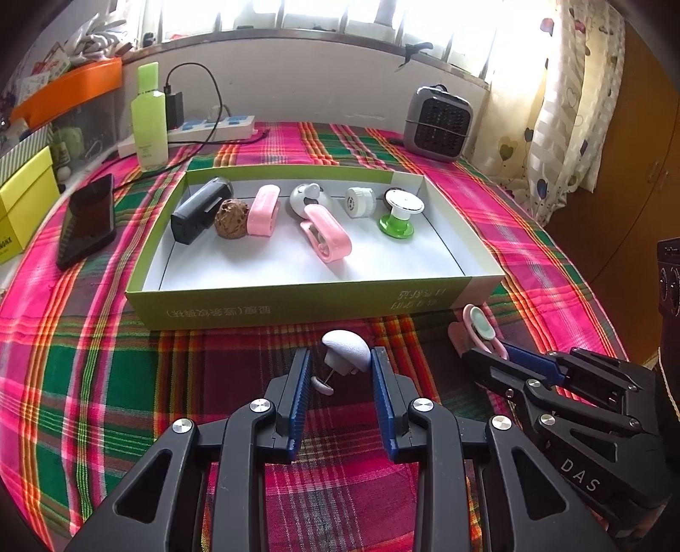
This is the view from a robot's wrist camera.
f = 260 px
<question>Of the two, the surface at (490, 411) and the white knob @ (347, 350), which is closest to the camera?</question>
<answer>white knob @ (347, 350)</answer>
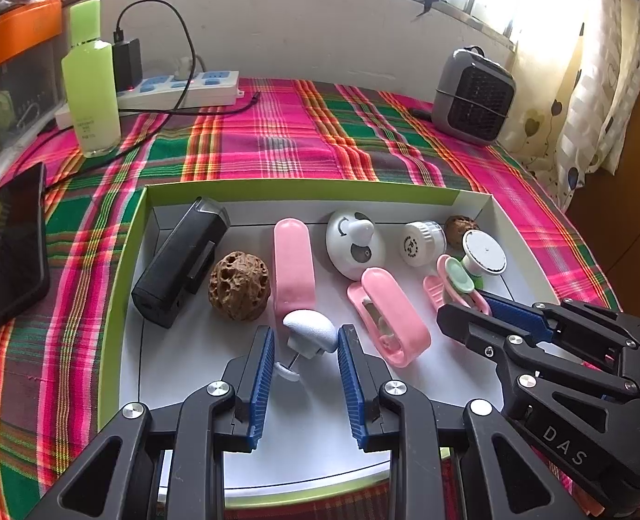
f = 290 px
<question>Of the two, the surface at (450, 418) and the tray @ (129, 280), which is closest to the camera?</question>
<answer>surface at (450, 418)</answer>
